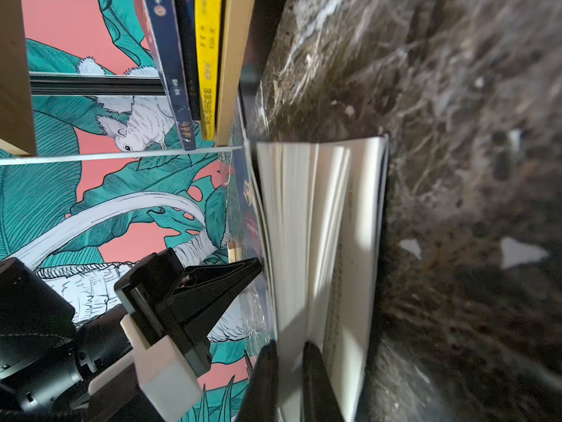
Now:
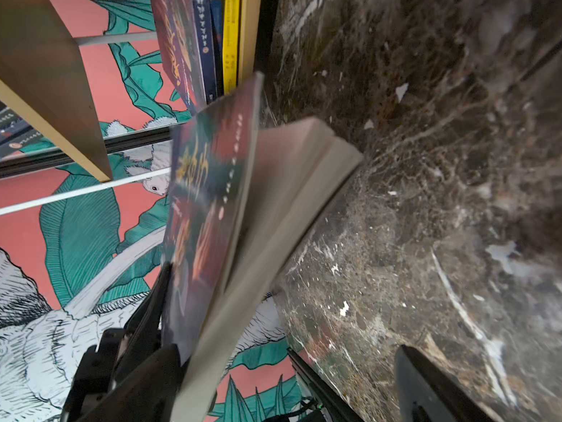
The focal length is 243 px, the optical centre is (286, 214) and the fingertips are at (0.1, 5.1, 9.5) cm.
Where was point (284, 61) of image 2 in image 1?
[292, 59]
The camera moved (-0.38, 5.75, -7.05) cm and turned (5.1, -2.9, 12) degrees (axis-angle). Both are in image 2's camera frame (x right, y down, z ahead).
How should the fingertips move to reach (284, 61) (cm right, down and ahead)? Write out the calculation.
Match in image 1: (292, 59)
Lens distortion: small, but non-square pixels can throw off triangulation
Depth by eye ≈ 21.9 cm
Right of the camera ≈ -0.2 cm
Down from the camera ≈ -12.9 cm
From the fingertips = (right, down, depth) - fingertips = (-0.2, -12.9, 21.9) - (0.1, 5.1, 9.5) = (-0.3, -18.0, 12.4) cm
Would the fingertips close on that exact spot? no
